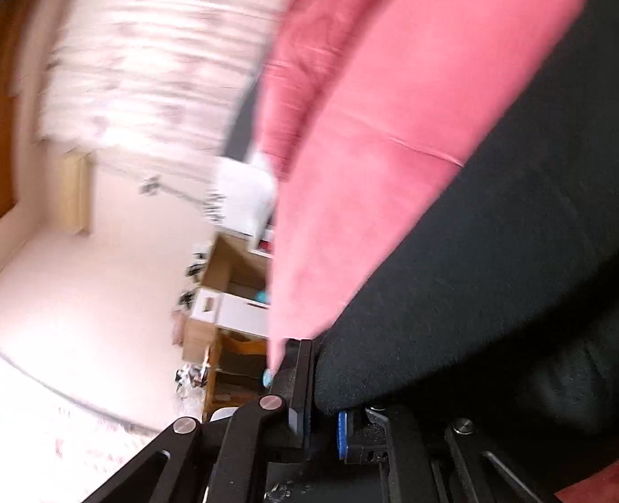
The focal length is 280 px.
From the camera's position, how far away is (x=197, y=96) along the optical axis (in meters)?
1.594

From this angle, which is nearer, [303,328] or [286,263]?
[303,328]

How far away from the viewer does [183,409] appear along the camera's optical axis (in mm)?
1309

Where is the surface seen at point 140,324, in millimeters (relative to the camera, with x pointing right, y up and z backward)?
(-1330, -537, -1834)

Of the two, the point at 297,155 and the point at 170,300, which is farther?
the point at 170,300

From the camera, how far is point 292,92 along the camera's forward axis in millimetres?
990

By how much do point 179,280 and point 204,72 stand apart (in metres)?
1.705

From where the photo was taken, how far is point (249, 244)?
2389 mm

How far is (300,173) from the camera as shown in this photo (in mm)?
852

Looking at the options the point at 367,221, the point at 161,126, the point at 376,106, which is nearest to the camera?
the point at 367,221

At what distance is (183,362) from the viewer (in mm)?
1751

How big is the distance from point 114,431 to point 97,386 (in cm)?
34.4

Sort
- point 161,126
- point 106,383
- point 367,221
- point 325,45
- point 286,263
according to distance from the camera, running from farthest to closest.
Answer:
1. point 161,126
2. point 106,383
3. point 325,45
4. point 286,263
5. point 367,221

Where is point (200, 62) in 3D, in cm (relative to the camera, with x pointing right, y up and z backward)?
(-74.4, 129.0, -145.8)

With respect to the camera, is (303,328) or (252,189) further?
(252,189)

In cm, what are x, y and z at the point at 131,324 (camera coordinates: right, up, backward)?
(-140.0, -53.7, -179.9)

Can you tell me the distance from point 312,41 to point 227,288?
183.0 cm

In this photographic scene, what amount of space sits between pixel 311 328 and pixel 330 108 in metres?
0.687

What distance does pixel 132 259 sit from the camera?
2210 millimetres

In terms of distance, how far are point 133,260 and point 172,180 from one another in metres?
0.845

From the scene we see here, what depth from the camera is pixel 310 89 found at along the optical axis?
96.7cm

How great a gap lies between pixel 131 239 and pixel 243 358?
1.652 m

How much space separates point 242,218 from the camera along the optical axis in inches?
83.40
